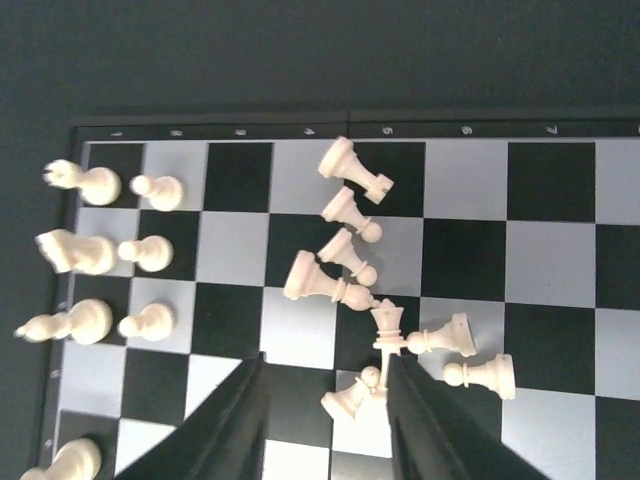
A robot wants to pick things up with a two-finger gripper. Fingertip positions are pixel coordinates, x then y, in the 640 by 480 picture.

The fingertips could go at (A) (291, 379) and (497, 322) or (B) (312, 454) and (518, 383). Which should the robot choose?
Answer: A

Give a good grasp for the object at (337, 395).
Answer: [[273, 307], [415, 173]]

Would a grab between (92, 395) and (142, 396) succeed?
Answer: No

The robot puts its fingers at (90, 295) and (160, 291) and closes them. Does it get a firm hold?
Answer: No

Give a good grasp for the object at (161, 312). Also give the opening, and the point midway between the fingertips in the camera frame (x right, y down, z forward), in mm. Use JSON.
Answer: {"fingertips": [[111, 312], [196, 326]], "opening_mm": 41, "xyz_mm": [-70, 33, 168]}

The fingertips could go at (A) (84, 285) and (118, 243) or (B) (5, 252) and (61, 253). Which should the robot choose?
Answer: A

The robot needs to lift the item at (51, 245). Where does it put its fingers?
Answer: [[76, 219], [109, 285]]

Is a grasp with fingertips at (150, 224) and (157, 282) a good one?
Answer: Yes

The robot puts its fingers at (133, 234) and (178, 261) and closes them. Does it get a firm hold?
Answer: Yes

